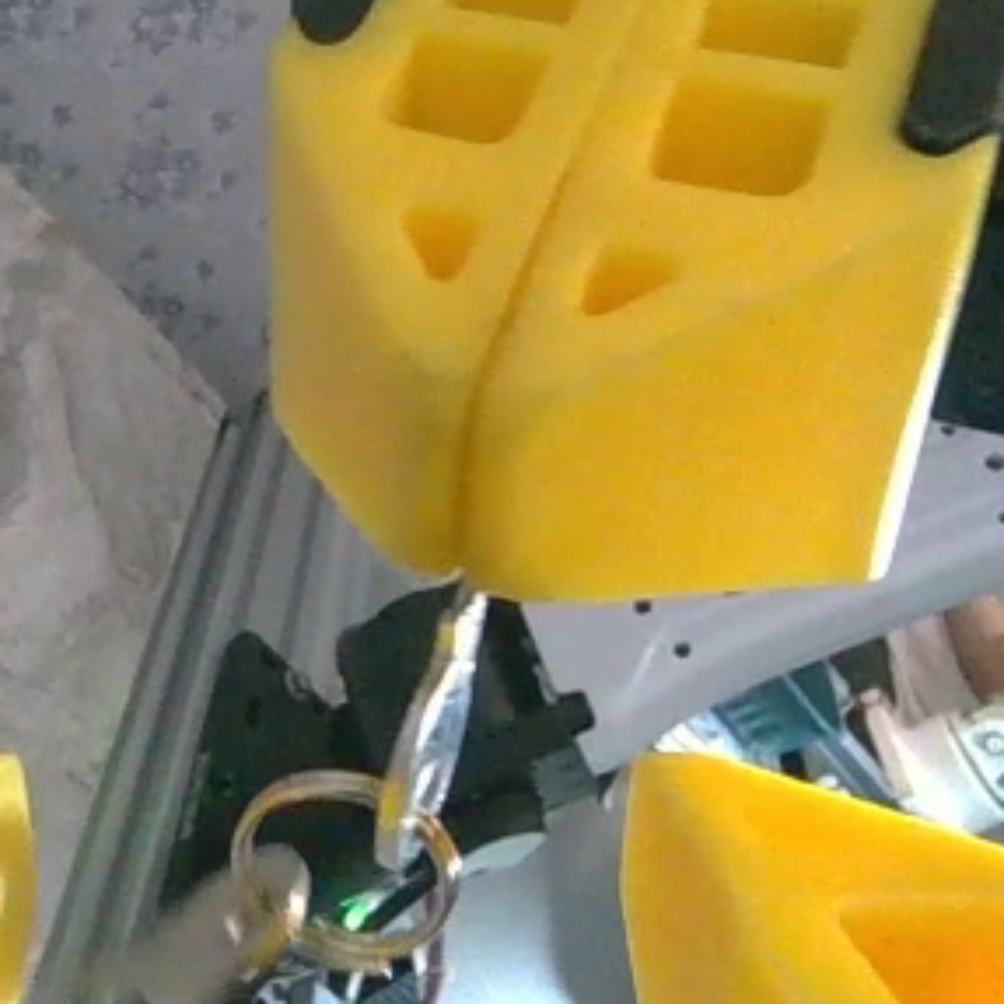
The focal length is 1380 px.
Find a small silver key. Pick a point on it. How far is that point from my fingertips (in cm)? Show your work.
Where the fingertips would meet: pixel (326, 829), depth: about 9.3 cm
Small silver key: pixel (225, 939), depth: about 45.5 cm
Forward = object depth - fingertip depth = 45.5 - 9.3 = 36.2 cm
Right of the fingertips: about -2.9 cm
Down from the fingertips: about 17.3 cm
Straight-line distance = sqrt(forward^2 + right^2 + down^2) = sqrt(36.2^2 + (-2.9)^2 + 17.3^2) = 40.2 cm
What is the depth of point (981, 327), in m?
0.142
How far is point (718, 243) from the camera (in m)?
0.083
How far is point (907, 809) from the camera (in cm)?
121.2
